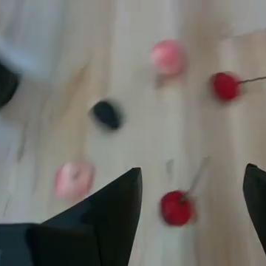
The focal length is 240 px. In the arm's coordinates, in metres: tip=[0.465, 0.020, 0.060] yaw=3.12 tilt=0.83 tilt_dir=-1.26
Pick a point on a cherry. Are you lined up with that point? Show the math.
Cherry: pixel (176, 207)
Spot straight below the gripper: (216, 199)
Gap right in the picture ≈ -0.025 m
Gap up in the picture ≈ -0.006 m
Picture right, in the arm's axes = (cos(yaw), sin(yaw)) = (cos(3.12), sin(3.12)) = (-1.000, 0.022)
Picture up, in the arm's axes = (-sin(yaw), cos(yaw)) = (-0.022, -1.000)
Move = gap right · picture right + gap up · picture up = -0.025 · (-1.000, 0.022) + (-0.006) · (-0.022, -1.000) = (0.025, 0.005) m
New position = tip + move = (0.465, 0.020) + (0.025, 0.005) = (0.490, 0.025) m
Distance to move = √(0.025² + 0.005²) = 0.025 m
Lined up (within 0.02 m)? 0.025 ≥ 0.02, so no
